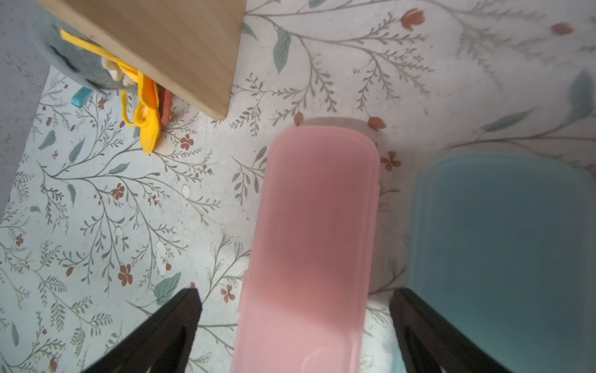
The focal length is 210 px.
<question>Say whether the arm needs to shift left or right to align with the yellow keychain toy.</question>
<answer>Left, I think.</answer>
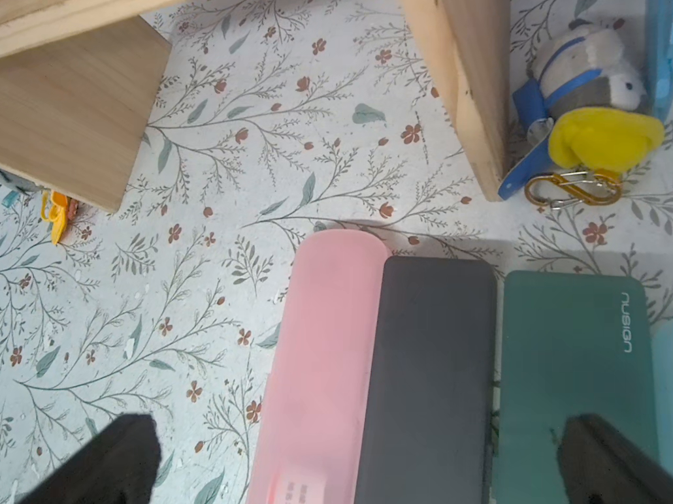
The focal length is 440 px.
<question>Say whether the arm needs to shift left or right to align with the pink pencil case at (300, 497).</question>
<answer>Left, I think.</answer>
